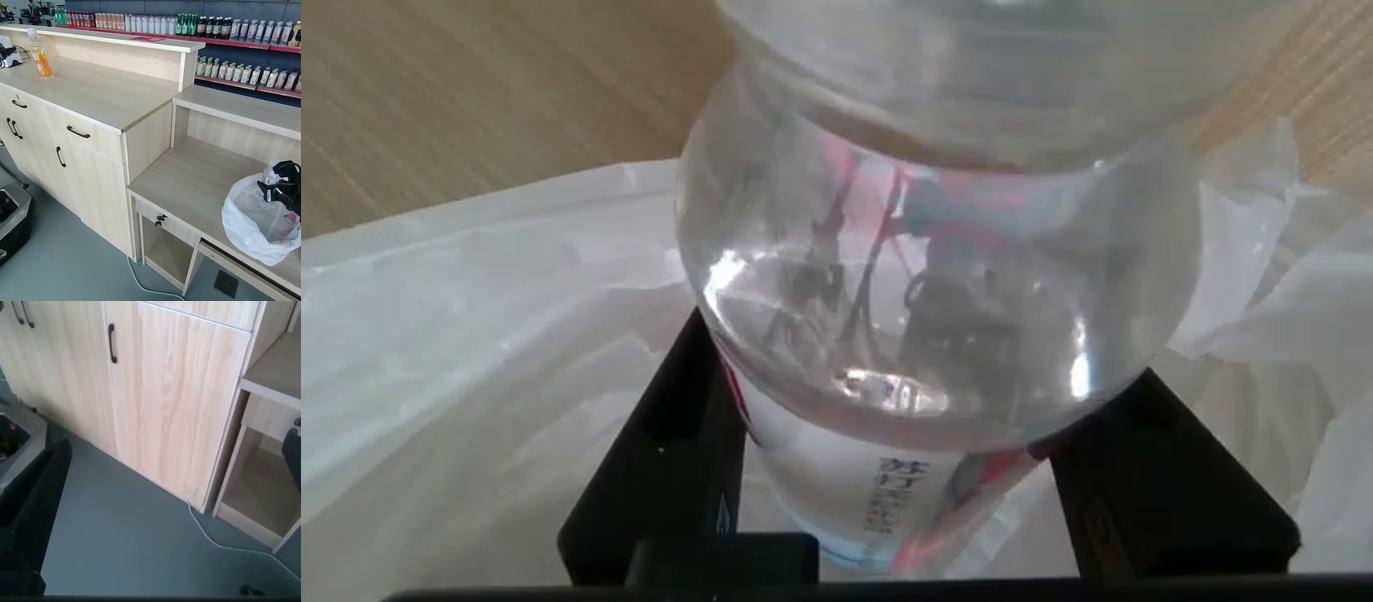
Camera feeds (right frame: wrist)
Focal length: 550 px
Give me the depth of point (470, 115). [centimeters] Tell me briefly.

The z-distance from the camera to point (470, 115) is 20.2 centimeters.

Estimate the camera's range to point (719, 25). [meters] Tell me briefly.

The camera is separated from point (719, 25) by 0.235 meters.

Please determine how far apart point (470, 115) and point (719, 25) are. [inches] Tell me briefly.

Point (470, 115) and point (719, 25) sit about 4.1 inches from each other.

